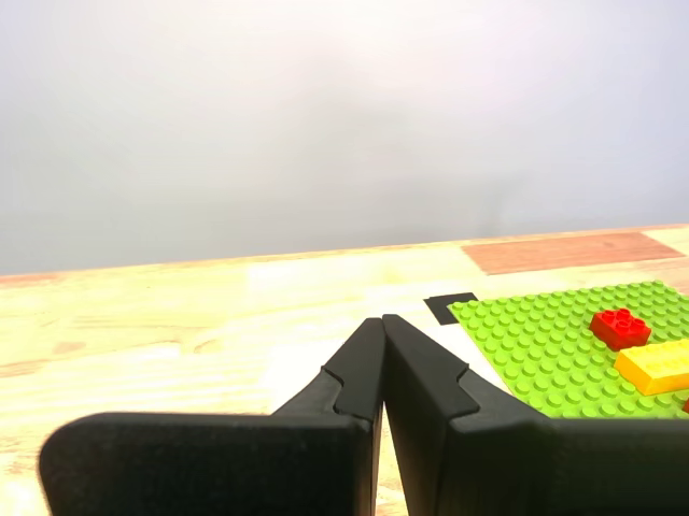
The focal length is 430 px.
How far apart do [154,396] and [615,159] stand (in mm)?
1292

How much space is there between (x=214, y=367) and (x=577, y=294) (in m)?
0.37

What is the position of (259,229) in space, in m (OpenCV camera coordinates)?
(-0.202, -0.068, 1.053)

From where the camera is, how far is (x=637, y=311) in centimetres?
41.8

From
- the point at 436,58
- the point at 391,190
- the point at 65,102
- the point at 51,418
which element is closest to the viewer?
the point at 51,418

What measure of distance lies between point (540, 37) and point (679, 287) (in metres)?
0.75

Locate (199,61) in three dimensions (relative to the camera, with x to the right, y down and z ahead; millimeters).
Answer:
(-289, -398, 857)

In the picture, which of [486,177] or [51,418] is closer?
[51,418]

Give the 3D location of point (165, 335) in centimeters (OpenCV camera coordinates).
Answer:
(-15.5, 6.9, 37.1)

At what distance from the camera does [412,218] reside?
3.711 feet

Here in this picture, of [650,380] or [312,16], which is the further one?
[312,16]

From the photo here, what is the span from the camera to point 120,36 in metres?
0.81

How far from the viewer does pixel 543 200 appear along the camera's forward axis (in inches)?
46.54

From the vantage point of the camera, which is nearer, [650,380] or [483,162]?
[650,380]

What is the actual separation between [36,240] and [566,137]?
1.32 m

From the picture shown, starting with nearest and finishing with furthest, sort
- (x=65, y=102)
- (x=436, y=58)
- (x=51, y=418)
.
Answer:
1. (x=51, y=418)
2. (x=65, y=102)
3. (x=436, y=58)

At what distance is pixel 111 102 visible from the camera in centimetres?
85.4

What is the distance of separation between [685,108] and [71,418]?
148.1cm

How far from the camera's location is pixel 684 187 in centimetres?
124.5

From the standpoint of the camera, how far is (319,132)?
0.97 metres

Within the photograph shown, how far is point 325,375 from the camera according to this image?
0.07m

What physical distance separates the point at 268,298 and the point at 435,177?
2.533 ft

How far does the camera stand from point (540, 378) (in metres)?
0.32
